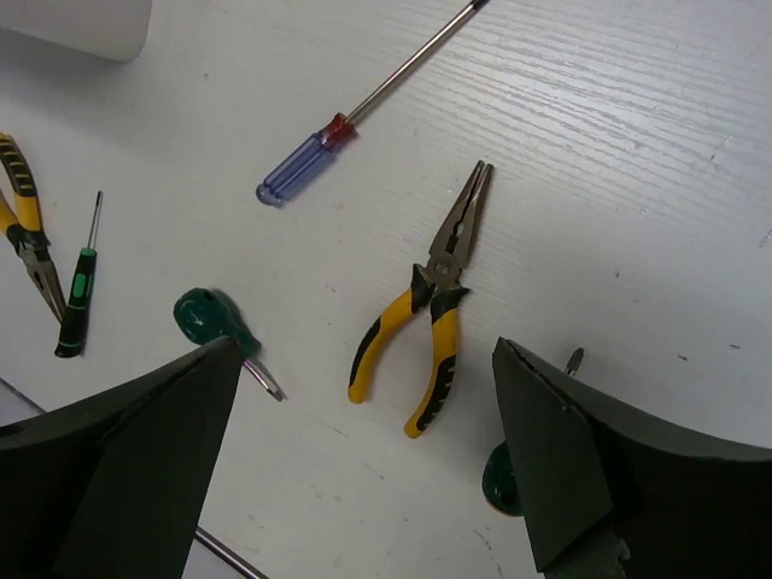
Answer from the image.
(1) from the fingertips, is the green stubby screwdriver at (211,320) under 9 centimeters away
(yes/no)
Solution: no
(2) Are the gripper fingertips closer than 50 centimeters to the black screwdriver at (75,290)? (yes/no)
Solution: yes
